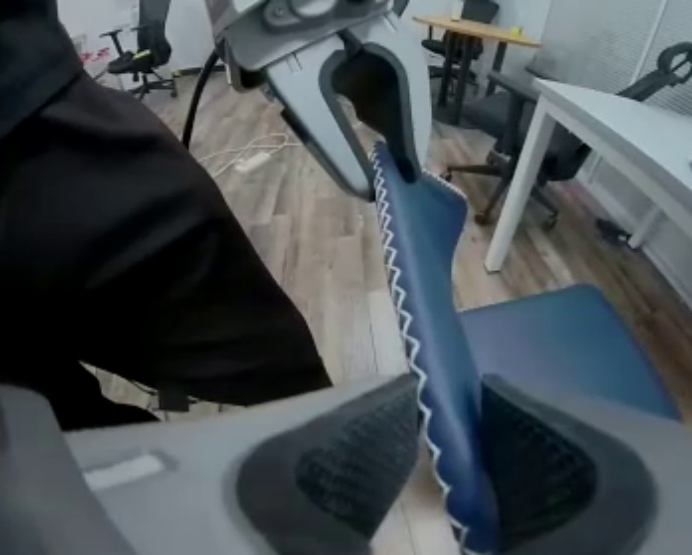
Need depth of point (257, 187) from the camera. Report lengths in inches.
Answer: 61.9in
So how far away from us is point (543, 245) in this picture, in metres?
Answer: 1.193m
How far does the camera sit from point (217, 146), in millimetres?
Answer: 1880mm
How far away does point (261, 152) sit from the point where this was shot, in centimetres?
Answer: 180.1cm
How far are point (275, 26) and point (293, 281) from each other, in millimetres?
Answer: 1078mm
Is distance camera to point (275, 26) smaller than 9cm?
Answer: no
